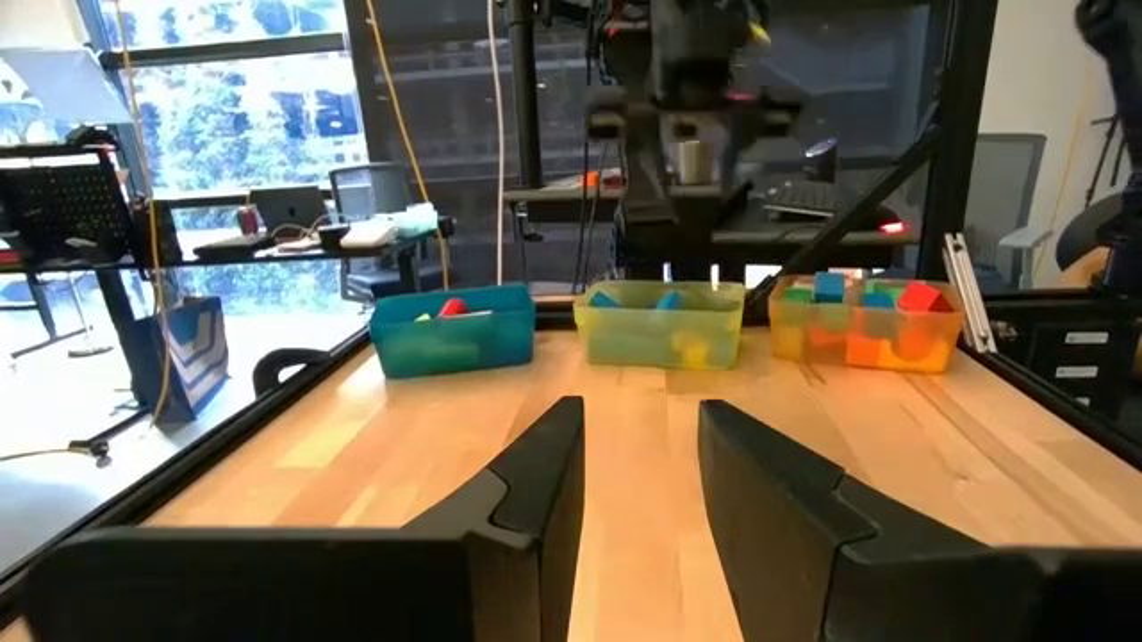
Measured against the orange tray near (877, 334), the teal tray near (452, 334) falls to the left in the image.
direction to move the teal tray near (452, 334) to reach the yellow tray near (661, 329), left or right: right
